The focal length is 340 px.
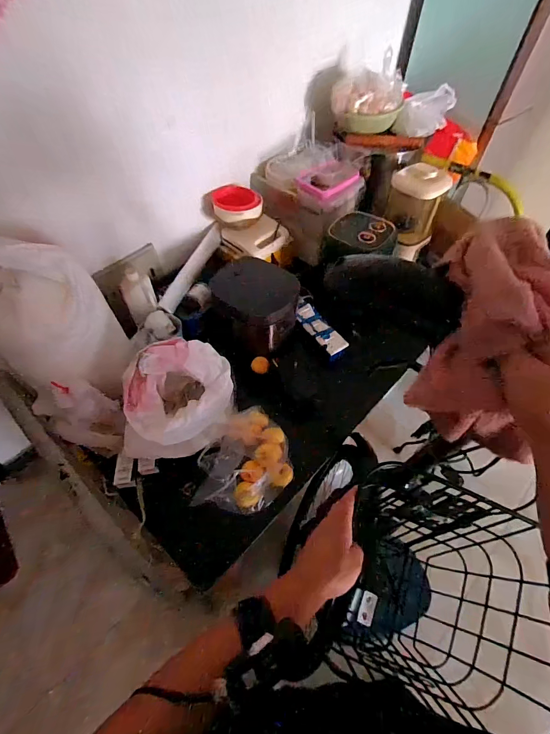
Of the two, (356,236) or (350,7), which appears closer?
(356,236)

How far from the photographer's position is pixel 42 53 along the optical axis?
0.890 m

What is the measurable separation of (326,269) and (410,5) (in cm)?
132.5

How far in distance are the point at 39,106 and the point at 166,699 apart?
4.480 feet

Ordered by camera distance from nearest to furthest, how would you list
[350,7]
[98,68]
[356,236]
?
[98,68] < [356,236] < [350,7]

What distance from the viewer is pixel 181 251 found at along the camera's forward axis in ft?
4.641

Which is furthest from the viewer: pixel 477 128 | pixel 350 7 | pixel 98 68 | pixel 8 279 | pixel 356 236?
pixel 477 128

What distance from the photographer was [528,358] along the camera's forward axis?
0.262 metres

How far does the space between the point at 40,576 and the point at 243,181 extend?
1.555 metres

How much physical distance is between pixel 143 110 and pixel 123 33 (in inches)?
6.97

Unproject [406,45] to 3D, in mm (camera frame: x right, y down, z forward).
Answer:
(638, -1570, 1822)

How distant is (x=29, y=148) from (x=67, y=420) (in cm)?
80.1

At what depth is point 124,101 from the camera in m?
1.104

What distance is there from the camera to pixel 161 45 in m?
1.093

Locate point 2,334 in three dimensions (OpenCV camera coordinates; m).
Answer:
(-0.721, -0.080, 0.876)

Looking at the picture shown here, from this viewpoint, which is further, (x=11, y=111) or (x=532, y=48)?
(x=532, y=48)

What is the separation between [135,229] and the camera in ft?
4.185

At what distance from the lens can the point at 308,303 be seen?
1399 mm

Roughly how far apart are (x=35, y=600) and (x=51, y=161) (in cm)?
118.8

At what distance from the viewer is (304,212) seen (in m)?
1.444

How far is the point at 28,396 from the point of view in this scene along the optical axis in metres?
0.972

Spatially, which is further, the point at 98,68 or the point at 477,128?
the point at 477,128

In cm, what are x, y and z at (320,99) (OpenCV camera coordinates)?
(19.2, -114.0, 156.4)
